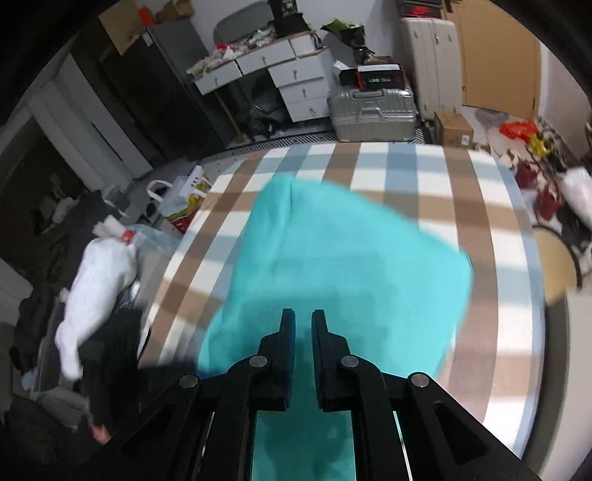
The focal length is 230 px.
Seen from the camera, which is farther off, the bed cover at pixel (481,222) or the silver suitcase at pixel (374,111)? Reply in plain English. As for the bed cover at pixel (481,222) and the silver suitcase at pixel (374,111), the farther away is the silver suitcase.
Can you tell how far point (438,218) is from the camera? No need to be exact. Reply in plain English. The range from the camera to point (438,218) is 29 centimetres.
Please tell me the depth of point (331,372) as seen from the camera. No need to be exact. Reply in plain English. The range from the camera to point (331,372) is 7 centimetres.
